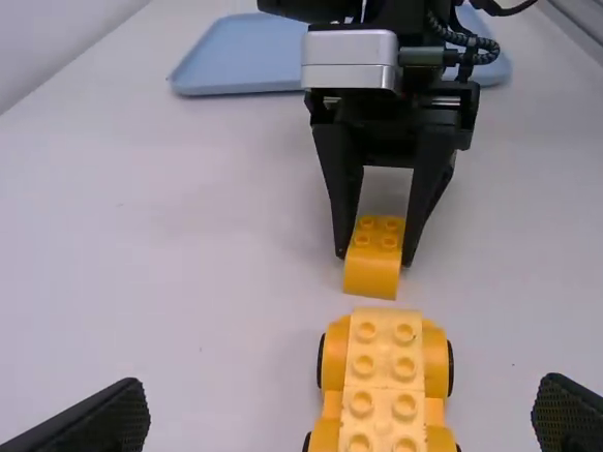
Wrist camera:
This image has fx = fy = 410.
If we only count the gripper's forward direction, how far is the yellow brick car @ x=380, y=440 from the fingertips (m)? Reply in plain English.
Only counting the approach direction, the yellow brick car @ x=380, y=440 is forward of the fingertip plane by 0.030m.
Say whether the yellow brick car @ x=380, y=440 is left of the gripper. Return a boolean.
false
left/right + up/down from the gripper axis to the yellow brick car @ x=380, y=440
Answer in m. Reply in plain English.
To line the gripper up with the yellow brick car @ x=380, y=440 in its own frame, it should move 0.014m to the right and 0.051m down.
